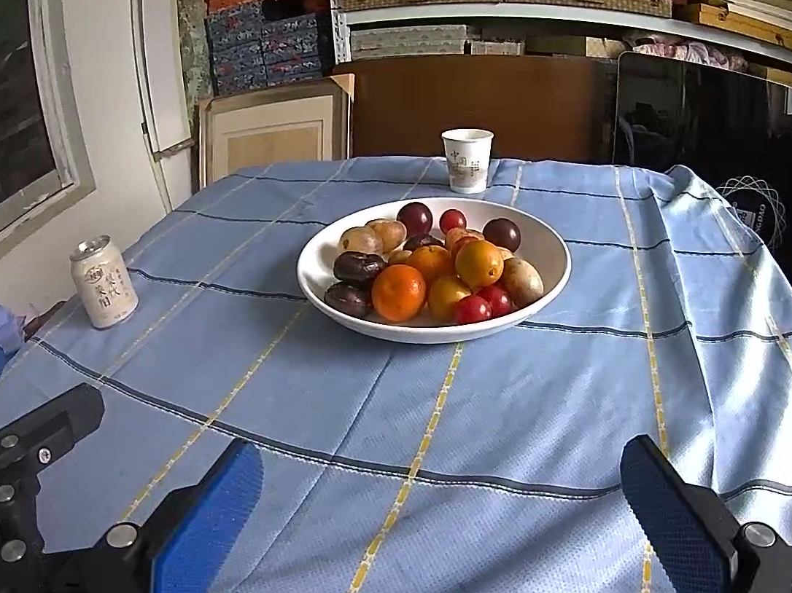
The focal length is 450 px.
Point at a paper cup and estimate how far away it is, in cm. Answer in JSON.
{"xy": [467, 146], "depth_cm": 59.0}
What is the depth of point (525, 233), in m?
0.475
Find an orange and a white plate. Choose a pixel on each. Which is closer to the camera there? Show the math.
Orange: at (397, 290), depth ≈ 35.5 cm
White plate: at (543, 248), depth ≈ 44.7 cm
Comparison: 35.5 < 44.7
Closer: orange
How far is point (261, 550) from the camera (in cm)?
21.5
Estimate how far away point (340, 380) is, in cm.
33.6
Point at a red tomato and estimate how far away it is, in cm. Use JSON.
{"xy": [470, 309], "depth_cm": 33.7}
